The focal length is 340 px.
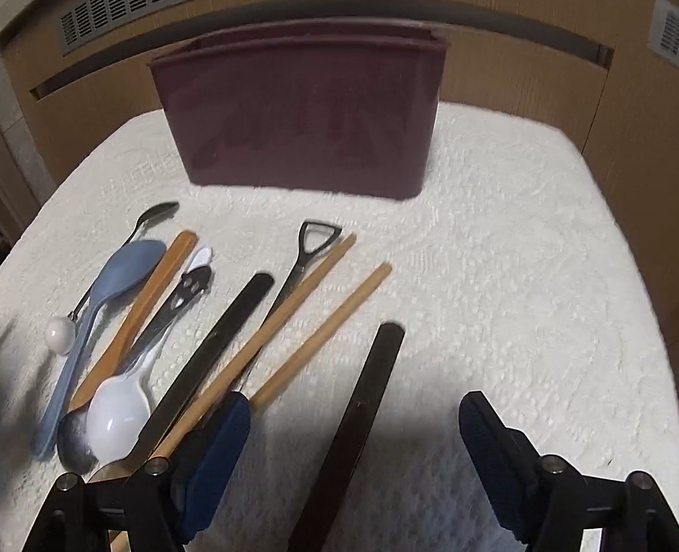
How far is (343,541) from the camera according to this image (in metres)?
0.096

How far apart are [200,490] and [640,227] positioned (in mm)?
597

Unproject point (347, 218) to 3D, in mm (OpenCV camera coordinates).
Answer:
(5, -35, 206)

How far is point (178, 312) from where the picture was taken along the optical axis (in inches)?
6.45

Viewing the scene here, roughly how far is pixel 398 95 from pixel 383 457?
17.3 cm

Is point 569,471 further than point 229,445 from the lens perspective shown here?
No

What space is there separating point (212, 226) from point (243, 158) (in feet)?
0.166

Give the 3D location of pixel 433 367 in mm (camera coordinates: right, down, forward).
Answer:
(41, 40, 141)

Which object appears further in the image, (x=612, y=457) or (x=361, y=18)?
(x=361, y=18)

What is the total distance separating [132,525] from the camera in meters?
0.047

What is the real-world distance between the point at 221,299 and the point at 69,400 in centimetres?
10.7

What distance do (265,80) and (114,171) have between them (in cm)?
21.6

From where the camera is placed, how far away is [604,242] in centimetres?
18.9

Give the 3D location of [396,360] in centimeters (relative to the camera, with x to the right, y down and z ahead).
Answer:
(2.5, 3.7, 14.4)

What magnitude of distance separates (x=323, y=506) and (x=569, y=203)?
0.258 meters

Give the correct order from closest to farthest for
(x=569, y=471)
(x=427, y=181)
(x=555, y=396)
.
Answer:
(x=569, y=471)
(x=555, y=396)
(x=427, y=181)

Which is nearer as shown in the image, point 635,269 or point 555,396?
point 555,396

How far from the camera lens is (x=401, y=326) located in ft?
0.500

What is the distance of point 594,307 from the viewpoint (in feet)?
0.510

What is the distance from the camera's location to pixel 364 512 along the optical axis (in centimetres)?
10.3

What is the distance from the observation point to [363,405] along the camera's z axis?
0.129m

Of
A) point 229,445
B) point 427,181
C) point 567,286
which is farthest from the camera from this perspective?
point 427,181

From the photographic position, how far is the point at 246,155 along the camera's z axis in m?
0.213
